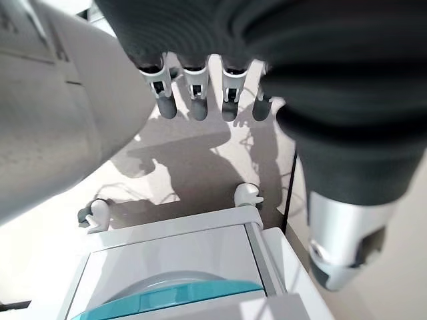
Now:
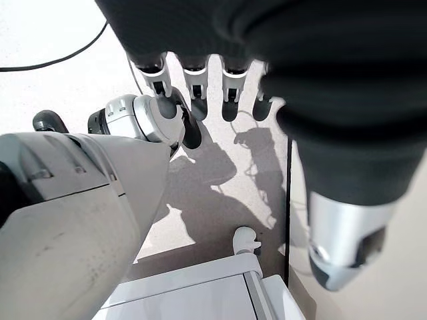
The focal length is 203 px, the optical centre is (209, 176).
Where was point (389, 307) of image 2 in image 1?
[394, 255]
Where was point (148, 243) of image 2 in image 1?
[149, 193]
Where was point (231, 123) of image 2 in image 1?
hidden
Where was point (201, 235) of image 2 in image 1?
[203, 189]
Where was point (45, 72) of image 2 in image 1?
out of view
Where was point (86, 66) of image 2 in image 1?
out of view
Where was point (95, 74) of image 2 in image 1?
out of view
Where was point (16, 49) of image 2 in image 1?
out of view
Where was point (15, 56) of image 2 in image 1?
out of view
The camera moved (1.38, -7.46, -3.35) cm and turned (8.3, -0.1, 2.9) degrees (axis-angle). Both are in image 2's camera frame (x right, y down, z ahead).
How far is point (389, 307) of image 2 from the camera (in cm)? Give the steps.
Same point in image 1: (394, 255)
Lens distortion: small
With the camera's turn undone = (394, 255) rotated by (-8.3, 0.1, -2.9) degrees = (412, 281)
Shift in y = 281 - 307 = -26 px
Pixels from centre = 281 - 176 = 105 px
Depth = (focal length × move down - pixels from centre × move ahead) / shift = (203 × (-7.46) - 105 × (-3.35)) / (-26) = (-1514.38 - (-351.75)) / (-26) = -1162.63 / (-26) = 44.7 cm
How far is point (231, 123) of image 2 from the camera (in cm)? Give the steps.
Same point in image 1: hidden, so can't triangulate
Depth by eye ≈ 72.2 cm
